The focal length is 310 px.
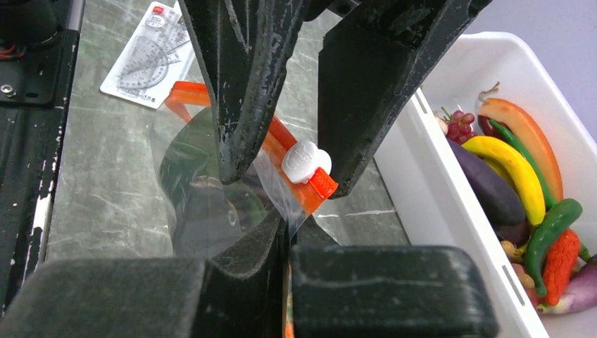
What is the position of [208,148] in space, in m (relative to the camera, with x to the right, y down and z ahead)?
(-0.054, -0.011, 0.171)

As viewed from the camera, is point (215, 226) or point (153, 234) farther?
point (153, 234)

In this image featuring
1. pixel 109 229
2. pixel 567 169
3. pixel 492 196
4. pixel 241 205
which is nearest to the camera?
pixel 241 205

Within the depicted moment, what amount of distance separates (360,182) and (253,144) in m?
0.373

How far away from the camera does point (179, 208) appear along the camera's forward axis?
178 mm

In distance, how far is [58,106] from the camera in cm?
33.8

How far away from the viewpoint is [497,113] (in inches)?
20.62

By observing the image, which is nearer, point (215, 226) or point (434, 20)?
point (434, 20)

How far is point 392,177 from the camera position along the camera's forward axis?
1.423 feet

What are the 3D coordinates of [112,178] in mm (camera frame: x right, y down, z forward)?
(-209, 12, 331)

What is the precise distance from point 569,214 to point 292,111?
16.42 inches

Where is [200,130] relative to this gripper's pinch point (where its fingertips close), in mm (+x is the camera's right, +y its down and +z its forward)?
(-53, -40, 26)

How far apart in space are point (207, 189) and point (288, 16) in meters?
0.116

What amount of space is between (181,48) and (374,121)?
40.6 cm

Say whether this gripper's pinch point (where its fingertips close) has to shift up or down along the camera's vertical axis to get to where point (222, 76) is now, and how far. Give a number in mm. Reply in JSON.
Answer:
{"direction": "up", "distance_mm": 48}

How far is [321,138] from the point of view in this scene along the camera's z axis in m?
0.125

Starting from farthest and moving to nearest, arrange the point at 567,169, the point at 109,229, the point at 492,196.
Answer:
the point at 567,169 → the point at 492,196 → the point at 109,229

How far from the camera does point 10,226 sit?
28.2 cm

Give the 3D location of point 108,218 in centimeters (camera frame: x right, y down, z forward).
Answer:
(-20.3, 5.3, 31.5)

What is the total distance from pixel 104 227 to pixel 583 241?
2.120ft

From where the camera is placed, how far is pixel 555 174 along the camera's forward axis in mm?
470

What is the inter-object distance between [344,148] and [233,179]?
0.042m

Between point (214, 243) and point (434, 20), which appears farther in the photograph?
point (214, 243)

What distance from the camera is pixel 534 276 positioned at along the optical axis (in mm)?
389

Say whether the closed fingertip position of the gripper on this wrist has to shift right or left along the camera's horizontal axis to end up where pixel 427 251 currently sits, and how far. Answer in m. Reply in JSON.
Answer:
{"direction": "right", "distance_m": 0.020}

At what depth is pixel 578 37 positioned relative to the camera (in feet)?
1.605

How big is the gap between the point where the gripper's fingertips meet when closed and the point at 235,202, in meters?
0.031
